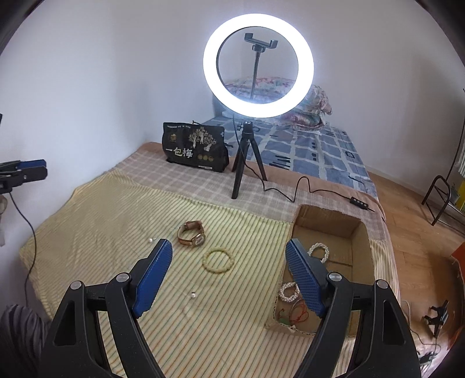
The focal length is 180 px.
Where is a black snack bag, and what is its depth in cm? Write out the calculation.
Pixel: (195, 151)
Edge pixels: (193, 167), (198, 123)
Apparent span = √((198 - 193)² + (167 - 123)²) = 44 px
Actual span ≈ 14.5 cm
Depth = focal length · actual span / apparent span = 180 · 14.5 / 44 = 59.3 cm
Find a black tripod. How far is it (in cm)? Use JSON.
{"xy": [241, 164], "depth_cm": 46.5}
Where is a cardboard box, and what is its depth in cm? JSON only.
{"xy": [360, 256], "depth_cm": 27.7}
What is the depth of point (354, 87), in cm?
102.7
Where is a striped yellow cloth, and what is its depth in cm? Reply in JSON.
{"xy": [116, 233], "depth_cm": 35.7}
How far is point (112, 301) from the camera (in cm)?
5.4
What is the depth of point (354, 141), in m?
1.289
